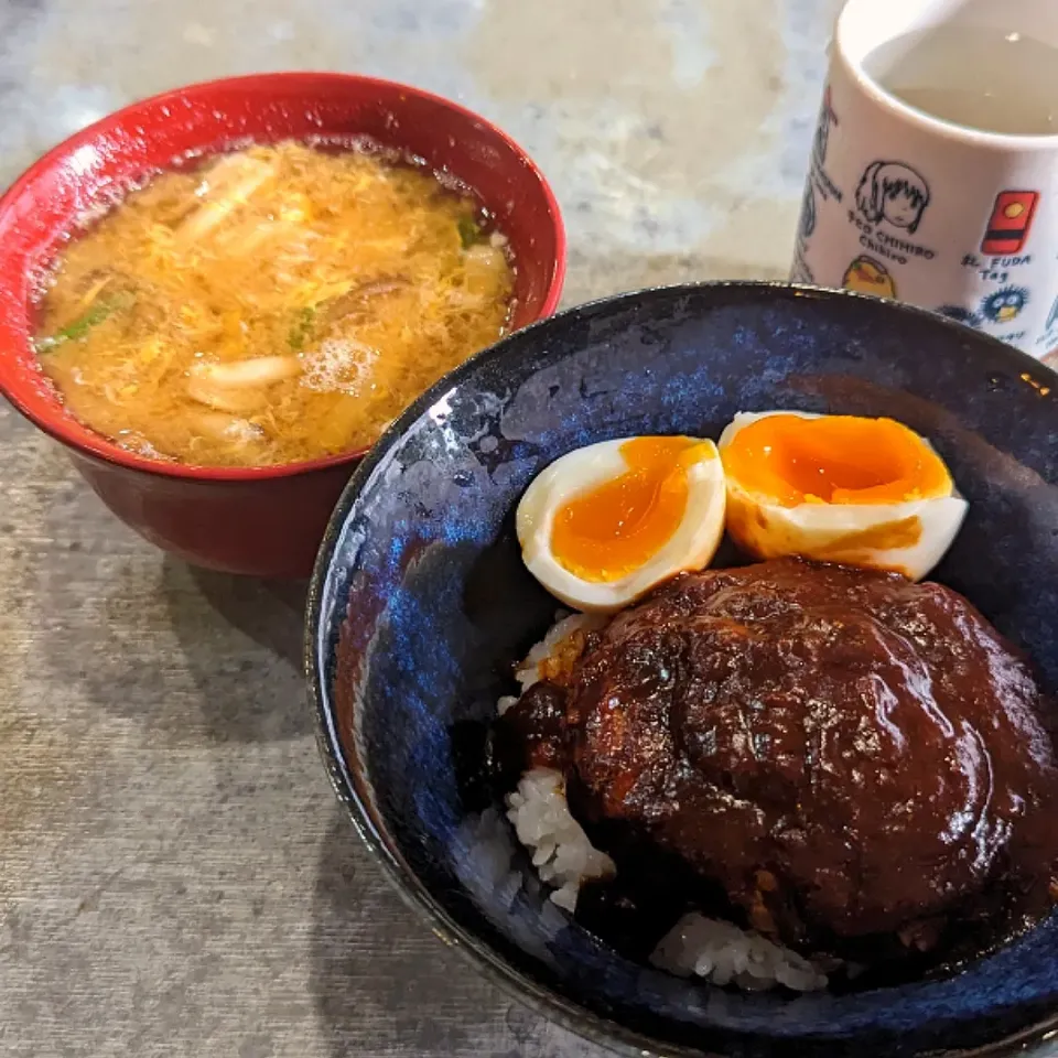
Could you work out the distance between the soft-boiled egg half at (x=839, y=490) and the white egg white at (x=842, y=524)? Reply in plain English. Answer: Measured in 3D, the distance from the soft-boiled egg half at (x=839, y=490) to the white egg white at (x=842, y=524) is 1.1 cm.
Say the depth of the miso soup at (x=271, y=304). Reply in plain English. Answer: The distance between the lens and the miso soup at (x=271, y=304) is 40.0 cm.
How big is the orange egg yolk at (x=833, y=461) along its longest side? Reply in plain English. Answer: Based on the photo, the length of the orange egg yolk at (x=833, y=461) is estimated at 4.7 cm.
